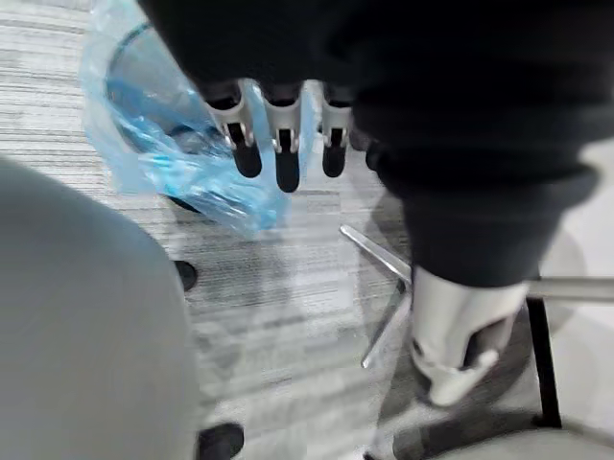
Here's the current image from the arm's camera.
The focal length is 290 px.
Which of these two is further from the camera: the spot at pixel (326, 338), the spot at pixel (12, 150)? That would be the spot at pixel (326, 338).
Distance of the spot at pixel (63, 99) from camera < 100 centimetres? yep
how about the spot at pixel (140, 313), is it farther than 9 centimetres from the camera yep
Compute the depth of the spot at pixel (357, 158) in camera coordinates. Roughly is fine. Roughly 71 centimetres from the viewpoint.
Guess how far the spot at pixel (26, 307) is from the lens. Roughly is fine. I'd say 9 centimetres.
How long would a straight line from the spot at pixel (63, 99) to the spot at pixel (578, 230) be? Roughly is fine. I'd say 116 centimetres.
